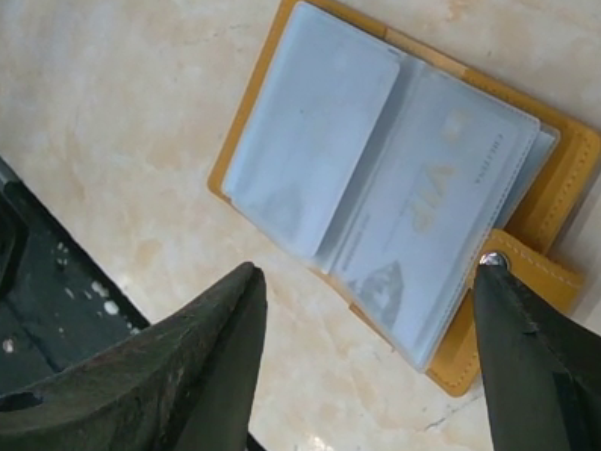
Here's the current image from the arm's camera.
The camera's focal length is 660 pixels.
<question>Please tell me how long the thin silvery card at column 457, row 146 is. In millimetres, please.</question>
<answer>92</answer>
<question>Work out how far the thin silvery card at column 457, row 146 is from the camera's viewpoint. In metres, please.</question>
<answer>0.226</answer>
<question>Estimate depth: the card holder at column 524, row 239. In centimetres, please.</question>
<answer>21.7</answer>
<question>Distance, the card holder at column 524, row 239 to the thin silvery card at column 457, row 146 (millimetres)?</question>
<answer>39</answer>
